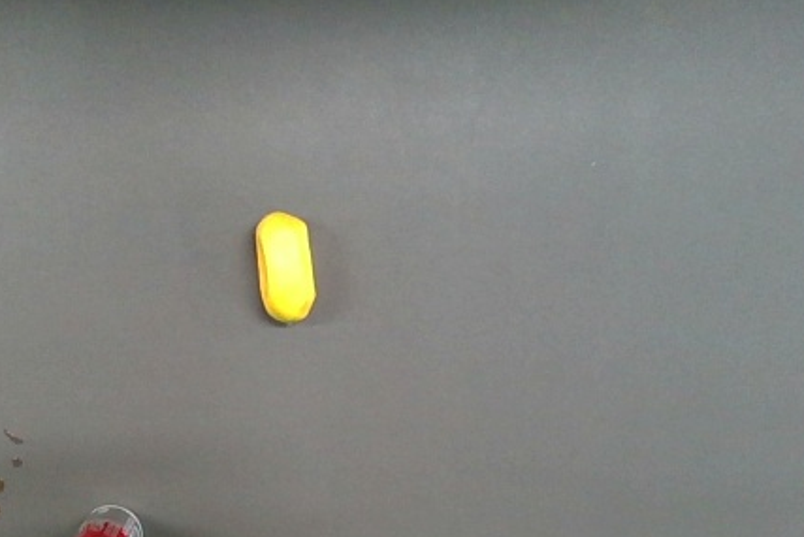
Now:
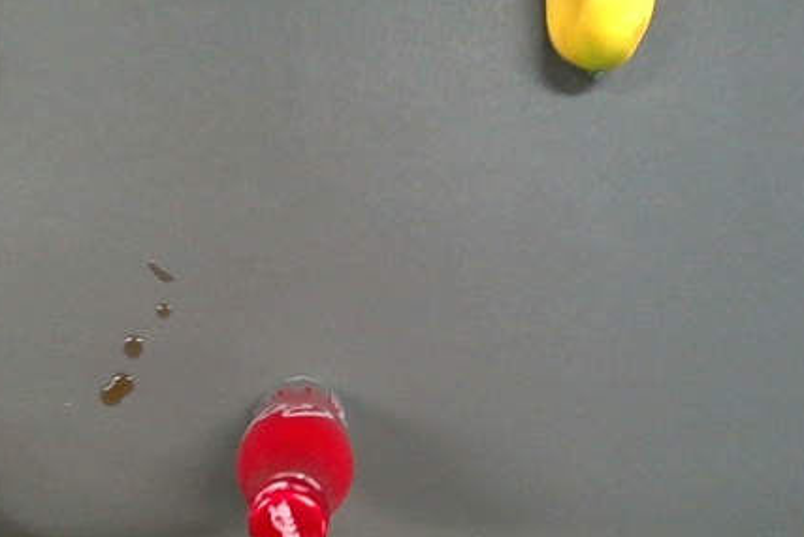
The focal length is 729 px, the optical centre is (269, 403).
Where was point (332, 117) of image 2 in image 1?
[123, 340]
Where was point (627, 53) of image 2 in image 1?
[302, 317]
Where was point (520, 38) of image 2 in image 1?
[245, 291]
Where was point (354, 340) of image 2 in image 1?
[146, 481]
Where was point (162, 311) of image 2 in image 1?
[16, 462]
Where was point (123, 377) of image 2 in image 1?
out of view
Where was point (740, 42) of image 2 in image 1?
[389, 296]
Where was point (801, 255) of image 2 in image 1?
[436, 428]
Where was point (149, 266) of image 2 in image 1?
[6, 434]
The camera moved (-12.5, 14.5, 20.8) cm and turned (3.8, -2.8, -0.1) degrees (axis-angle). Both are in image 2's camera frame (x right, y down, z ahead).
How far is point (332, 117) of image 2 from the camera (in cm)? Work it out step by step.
Same point in image 1: (123, 340)
Lens distortion: small
With the camera's turn undone = (123, 340) rotated by (-3.8, 2.8, 0.1) degrees = (160, 389)
Parallax in y = 389 − 117 = 272 px
Pixels from centre = 389 − 403 = -14 px
Depth = (focal length × move down − pixels from centre × move ahead) ÷ parallax = (729 × 14.5 − (-14) × 20.8) ÷ 272 = (10570.5 − (-291.2)) ÷ 272 = 10861.7 ÷ 272 = 39.9 cm
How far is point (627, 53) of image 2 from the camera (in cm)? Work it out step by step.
Same point in image 1: (302, 317)
Lens distortion: small
With the camera's turn undone = (302, 317) rotated by (-3.8, 2.8, 0.1) degrees = (338, 366)
Parallax in y = 366 − 53 = 313 px
Pixels from centre = 366 − 403 = -37 px
Depth = (focal length × move down − pixels from centre × move ahead) ÷ parallax = (729 × 14.5 − (-37) × 20.8) ÷ 313 = (10570.5 − (-769.6)) ÷ 313 = 11340.1 ÷ 313 = 36.2 cm
